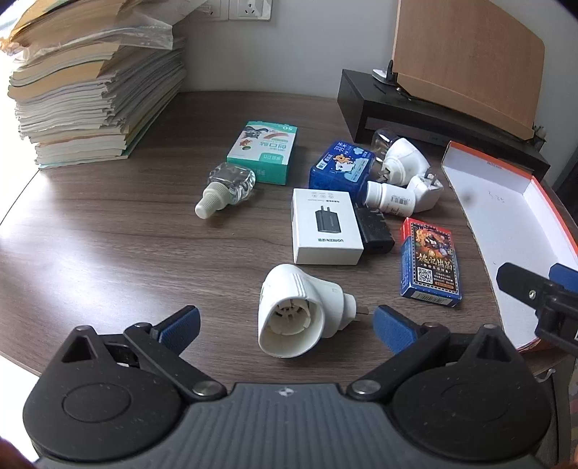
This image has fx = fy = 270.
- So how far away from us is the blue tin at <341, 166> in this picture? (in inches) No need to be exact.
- 11 inches
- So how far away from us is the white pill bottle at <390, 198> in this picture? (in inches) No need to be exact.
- 11 inches
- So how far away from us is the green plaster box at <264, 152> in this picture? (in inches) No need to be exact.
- 12 inches
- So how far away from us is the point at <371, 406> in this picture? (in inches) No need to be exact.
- 2 inches
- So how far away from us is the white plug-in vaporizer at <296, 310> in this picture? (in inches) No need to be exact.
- 7 inches
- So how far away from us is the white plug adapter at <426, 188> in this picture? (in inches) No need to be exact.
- 11 inches
